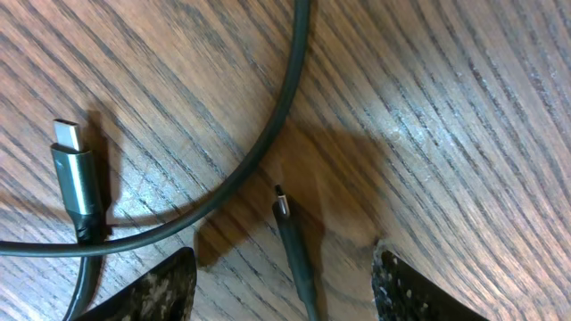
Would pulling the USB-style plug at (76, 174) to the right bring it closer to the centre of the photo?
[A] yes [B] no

A

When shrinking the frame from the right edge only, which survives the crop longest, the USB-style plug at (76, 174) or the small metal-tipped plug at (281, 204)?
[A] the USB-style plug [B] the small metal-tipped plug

A

